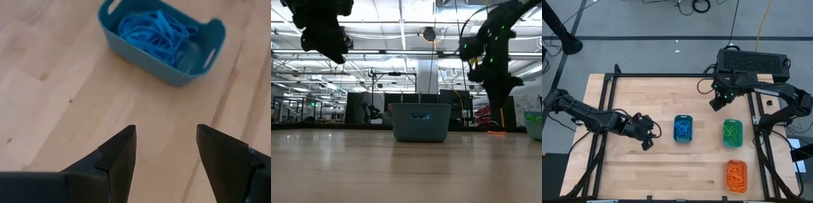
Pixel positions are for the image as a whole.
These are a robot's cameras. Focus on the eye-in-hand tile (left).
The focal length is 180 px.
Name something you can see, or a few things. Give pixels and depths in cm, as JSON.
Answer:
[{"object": "blue basket", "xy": [161, 42], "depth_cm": 26.0}]

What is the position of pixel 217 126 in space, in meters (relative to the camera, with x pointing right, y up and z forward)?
(0.119, -0.037, 0.257)

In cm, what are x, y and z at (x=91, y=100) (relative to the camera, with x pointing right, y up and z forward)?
(-6.0, 0.1, 25.5)

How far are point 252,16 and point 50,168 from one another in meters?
0.41

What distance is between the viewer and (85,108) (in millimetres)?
251

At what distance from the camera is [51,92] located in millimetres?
254

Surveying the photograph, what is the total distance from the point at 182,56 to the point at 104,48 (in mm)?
119

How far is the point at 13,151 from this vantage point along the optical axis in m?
0.23

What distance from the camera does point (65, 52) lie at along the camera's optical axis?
27.1 cm

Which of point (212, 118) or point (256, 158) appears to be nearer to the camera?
point (256, 158)

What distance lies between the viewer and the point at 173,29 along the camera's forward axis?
26.7 centimetres

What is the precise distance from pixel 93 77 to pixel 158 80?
0.307 feet

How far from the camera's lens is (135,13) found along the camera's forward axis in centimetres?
27.8

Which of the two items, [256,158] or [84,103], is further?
[84,103]

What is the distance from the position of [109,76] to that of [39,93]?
0.312 ft

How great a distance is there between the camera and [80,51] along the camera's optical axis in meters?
0.27

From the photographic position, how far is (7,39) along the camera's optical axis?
27.0cm
